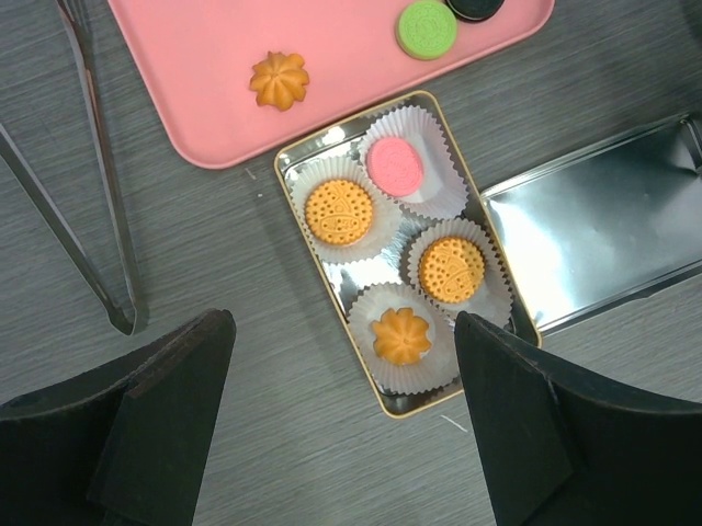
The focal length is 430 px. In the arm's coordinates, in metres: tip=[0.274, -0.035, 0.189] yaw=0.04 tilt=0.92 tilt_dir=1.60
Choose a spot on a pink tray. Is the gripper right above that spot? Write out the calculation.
Pink tray: at (195, 48)
Where the gripper would land: (341, 299)
Offset right in the image ≈ -0.109 m
Offset up in the image ≈ 0.187 m
Image right, in the arm's axes = (cos(yaw), sin(yaw)) = (cos(0.04), sin(0.04)) = (0.999, 0.040)
Image up, in the arm's axes = (-sin(yaw), cos(yaw)) = (-0.040, 0.999)
Move = offset right · image right + offset up · image up = -0.109 · (0.999, 0.040) + 0.187 · (-0.040, 0.999) = (-0.116, 0.182) m
Goal = tip + move = (0.274, -0.035) + (-0.116, 0.182) = (0.158, 0.147) m
Length of the move = √((-0.116)² + 0.182²) = 0.216 m
Lined up (within 0.02 m)? 0.216 ≥ 0.02, so no
